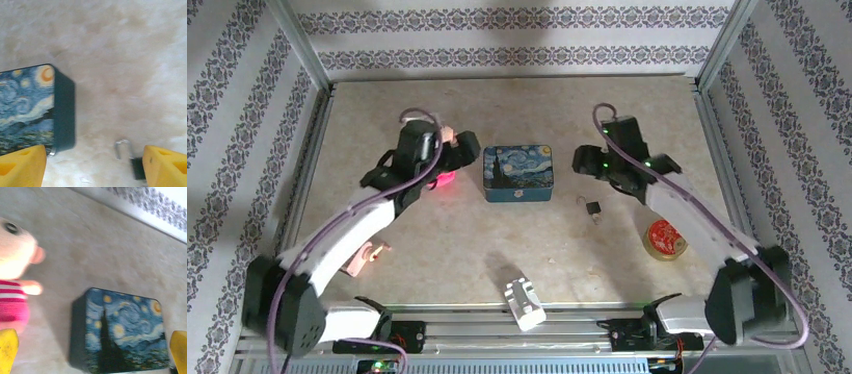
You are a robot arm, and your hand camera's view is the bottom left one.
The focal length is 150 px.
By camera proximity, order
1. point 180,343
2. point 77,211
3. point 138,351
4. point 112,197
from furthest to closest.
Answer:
point 112,197 > point 77,211 > point 138,351 > point 180,343

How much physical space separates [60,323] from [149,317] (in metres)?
0.170

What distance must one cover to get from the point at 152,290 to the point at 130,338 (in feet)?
0.744

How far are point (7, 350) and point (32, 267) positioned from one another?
233mm

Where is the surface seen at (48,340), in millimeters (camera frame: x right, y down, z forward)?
(-78, 104, 264)

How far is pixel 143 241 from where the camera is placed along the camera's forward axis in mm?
506

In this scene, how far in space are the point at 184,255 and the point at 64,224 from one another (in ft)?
1.630

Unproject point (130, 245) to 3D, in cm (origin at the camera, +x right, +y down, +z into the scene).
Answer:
(11.5, -10.7, 46.8)

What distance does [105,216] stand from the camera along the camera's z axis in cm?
45.7

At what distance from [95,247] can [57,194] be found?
170 mm

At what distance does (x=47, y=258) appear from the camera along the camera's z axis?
0.319 m

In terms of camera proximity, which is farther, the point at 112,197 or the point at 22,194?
the point at 112,197

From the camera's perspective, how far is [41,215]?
352mm

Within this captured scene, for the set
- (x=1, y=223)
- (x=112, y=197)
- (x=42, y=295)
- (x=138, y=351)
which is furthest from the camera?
(x=112, y=197)

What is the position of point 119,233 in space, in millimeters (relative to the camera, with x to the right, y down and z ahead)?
(79, -141, 462)

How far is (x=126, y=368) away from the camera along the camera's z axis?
231 mm

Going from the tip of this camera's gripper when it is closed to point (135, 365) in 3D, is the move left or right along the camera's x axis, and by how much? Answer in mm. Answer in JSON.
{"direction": "right", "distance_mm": 66}

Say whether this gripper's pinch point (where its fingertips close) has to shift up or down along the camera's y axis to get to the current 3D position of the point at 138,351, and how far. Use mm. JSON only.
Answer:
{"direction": "down", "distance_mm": 83}

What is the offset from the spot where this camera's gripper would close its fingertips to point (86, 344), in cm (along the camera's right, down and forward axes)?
(-1.0, 5.6, 12.4)

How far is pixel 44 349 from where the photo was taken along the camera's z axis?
0.256 meters

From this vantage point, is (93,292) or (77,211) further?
(77,211)

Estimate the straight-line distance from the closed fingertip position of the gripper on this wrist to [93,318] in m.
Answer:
0.144

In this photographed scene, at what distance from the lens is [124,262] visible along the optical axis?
0.428 meters

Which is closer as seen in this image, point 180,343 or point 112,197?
point 180,343

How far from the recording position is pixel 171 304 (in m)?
0.459

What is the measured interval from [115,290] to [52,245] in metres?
0.181

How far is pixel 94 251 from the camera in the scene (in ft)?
1.275
